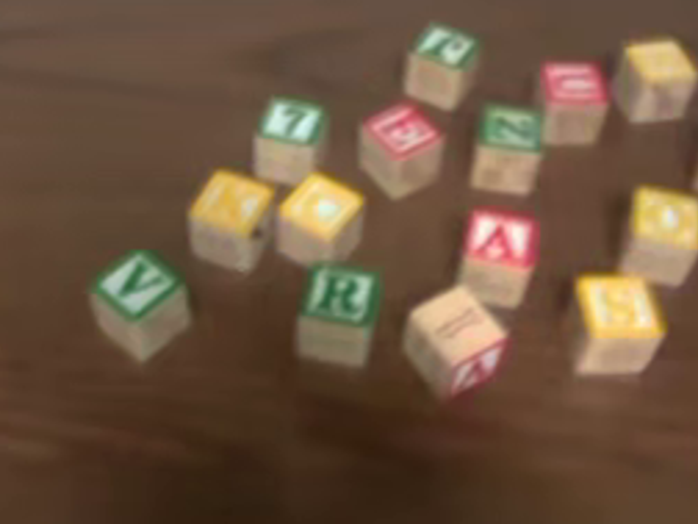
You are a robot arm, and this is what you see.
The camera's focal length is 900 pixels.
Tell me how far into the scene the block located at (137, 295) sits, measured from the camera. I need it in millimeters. Approx. 381 mm
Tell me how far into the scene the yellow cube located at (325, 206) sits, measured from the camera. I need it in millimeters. Approx. 411 mm
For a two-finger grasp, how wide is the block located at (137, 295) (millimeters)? Approx. 41 mm
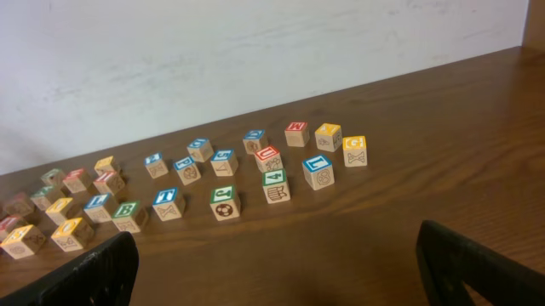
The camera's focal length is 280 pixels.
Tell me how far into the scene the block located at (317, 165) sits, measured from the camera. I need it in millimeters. Approx. 351 mm
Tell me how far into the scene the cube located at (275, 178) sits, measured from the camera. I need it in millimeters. Approx. 348 mm
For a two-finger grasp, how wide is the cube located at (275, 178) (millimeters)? Approx. 31 mm
